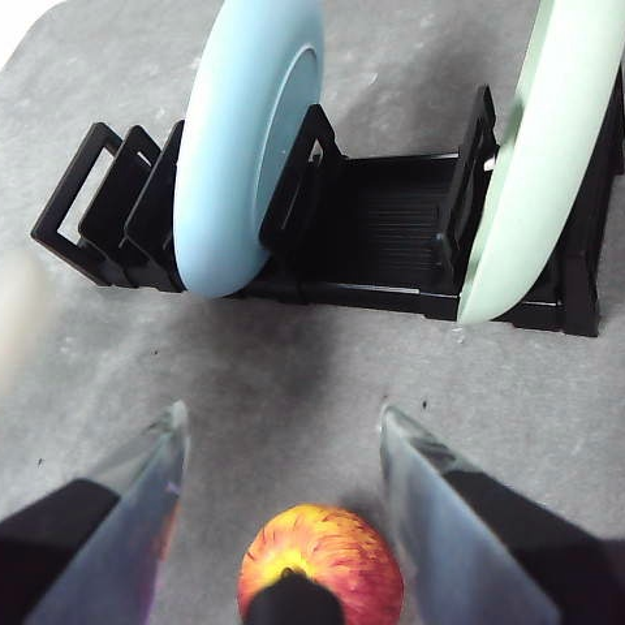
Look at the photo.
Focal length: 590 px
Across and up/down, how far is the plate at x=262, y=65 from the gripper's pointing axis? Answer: left: 1.0 cm, up: 8.0 cm
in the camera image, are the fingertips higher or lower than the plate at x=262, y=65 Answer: lower
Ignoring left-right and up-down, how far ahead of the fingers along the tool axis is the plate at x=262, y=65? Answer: 18.2 cm
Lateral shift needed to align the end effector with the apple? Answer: right: 1.7 cm
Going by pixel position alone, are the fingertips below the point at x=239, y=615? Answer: no
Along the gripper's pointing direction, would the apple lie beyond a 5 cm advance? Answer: yes
